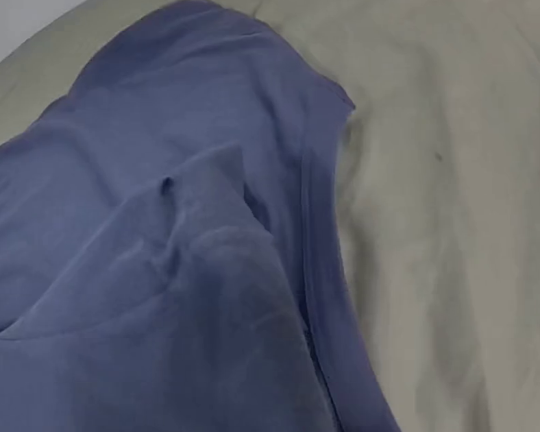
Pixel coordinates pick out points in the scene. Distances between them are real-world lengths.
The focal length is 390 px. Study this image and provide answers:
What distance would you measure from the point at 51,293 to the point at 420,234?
20.3 cm

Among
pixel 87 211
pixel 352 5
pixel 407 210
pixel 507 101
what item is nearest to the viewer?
pixel 407 210

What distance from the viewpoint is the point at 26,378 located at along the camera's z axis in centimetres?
18.7

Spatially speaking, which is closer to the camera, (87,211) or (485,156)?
(485,156)

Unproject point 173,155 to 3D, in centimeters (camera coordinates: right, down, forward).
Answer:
(-5.9, -3.9, 23.9)

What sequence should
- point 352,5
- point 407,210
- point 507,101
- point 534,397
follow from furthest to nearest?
point 352,5, point 507,101, point 407,210, point 534,397

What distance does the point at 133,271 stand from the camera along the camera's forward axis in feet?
0.64

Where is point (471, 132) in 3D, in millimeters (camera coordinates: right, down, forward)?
(104, -51, 191)

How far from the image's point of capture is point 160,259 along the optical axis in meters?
0.19

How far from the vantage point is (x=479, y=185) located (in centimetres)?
16.8

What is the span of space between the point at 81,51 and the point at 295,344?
1.891 feet

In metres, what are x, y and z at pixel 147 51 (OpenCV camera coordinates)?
(-0.111, -0.156, 0.339)

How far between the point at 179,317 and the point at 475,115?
18.8 cm

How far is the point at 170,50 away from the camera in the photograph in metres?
0.33

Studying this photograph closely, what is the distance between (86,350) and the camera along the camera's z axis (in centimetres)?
18.2

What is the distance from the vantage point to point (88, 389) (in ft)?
0.56

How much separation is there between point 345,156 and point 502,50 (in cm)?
15.8

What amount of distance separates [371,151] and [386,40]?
0.418 ft

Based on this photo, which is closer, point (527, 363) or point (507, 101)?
point (527, 363)

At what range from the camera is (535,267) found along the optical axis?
13.5 centimetres

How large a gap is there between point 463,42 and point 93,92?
1.013 feet

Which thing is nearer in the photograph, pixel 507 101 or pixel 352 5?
pixel 507 101

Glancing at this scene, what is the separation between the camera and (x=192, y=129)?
0.25 meters
